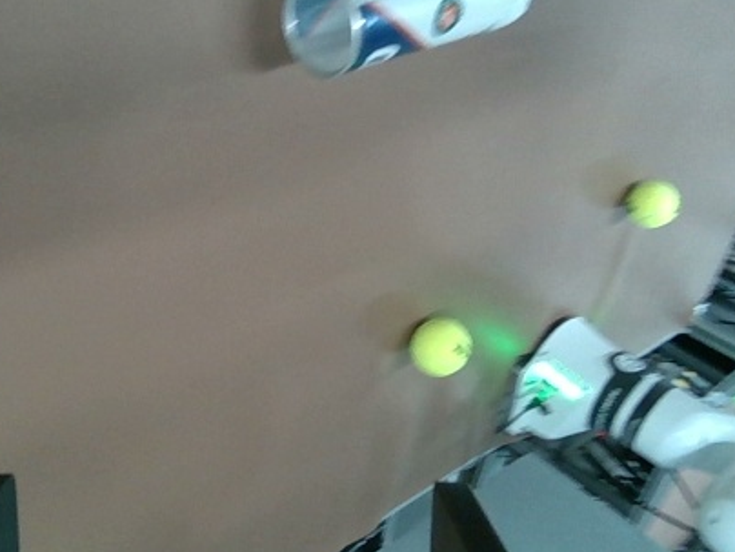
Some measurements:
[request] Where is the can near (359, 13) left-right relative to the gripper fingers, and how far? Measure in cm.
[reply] Right by 7.0 centimetres
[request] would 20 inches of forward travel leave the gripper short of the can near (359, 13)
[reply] No
